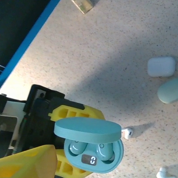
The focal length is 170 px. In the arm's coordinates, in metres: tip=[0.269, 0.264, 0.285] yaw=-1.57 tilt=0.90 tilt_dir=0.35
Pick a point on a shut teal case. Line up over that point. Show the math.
Shut teal case: pixel (172, 90)
Spot straight below the gripper: (175, 154)
Offset right in the picture ≈ 0.013 m
Offset up in the picture ≈ 0.117 m
Picture right, in the arm's axes = (cos(yaw), sin(yaw)) = (cos(-1.57), sin(-1.57)) = (0.001, -1.000)
Picture up, in the arm's axes = (-sin(yaw), cos(yaw)) = (1.000, 0.001)
Move = offset right × picture right + offset up × picture up = 0.013 × (0.001, -1.000) + 0.117 × (1.000, 0.001) = (0.117, -0.013) m
New position = tip + move = (0.269, 0.264) + (0.117, -0.013) = (0.386, 0.251) m
Distance to move = √(0.117² + (-0.013)²) = 0.118 m
Lined up already (within 0.02 m)? 0.118 ≥ 0.02, so no
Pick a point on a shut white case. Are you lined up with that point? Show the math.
Shut white case: pixel (161, 66)
Spot straight below the gripper: (175, 154)
Offset right in the picture ≈ -0.003 m
Offset up in the picture ≈ 0.176 m
Picture right, in the arm's axes = (cos(yaw), sin(yaw)) = (cos(-1.57), sin(-1.57)) = (0.001, -1.000)
Picture up, in the arm's axes = (-sin(yaw), cos(yaw)) = (1.000, 0.001)
Move = offset right × picture right + offset up × picture up = -0.003 × (0.001, -1.000) + 0.176 × (1.000, 0.001) = (0.176, 0.003) m
New position = tip + move = (0.269, 0.264) + (0.176, 0.003) = (0.445, 0.267) m
Distance to move = √(0.176² + 0.003²) = 0.176 m
Lined up (within 0.02 m)? 0.176 ≥ 0.02, so no
